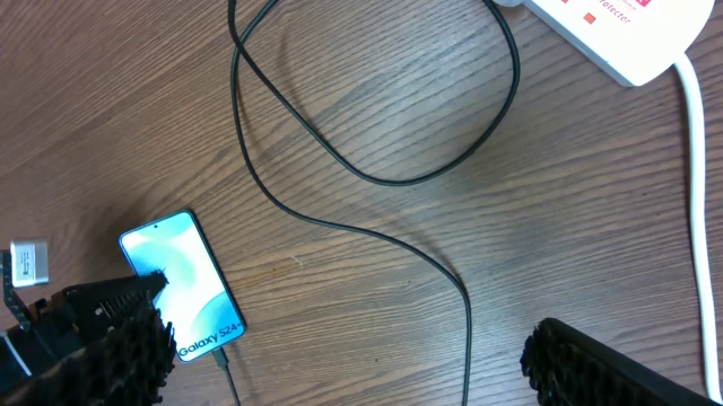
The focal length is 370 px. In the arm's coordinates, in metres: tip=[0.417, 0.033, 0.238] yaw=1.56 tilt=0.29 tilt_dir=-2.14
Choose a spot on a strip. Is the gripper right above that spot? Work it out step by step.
Strip: at (616, 27)
Going straight down, the gripper lands at: (427, 167)
Gap right in the picture ~ 0.120 m
Gap up in the picture ~ 0.105 m
Picture right, in the arm's axes = (cos(yaw), sin(yaw)) = (cos(1.56), sin(1.56)) = (0.011, 1.000)
Picture up, in the arm's axes = (-sin(yaw), cos(yaw)) = (-1.000, 0.011)
Move = gap right * picture right + gap up * picture up = 0.120 * (0.011, 1.000) + 0.105 * (-1.000, 0.011) = (-0.104, 0.121) m
Target = tip + move = (0.417, 0.033) + (-0.104, 0.121) = (0.313, 0.154) m
Length of the move = sqrt((-0.104)**2 + 0.121**2) = 0.160 m
Lined up (within 0.02 m)? 0.160 >= 0.02, so no
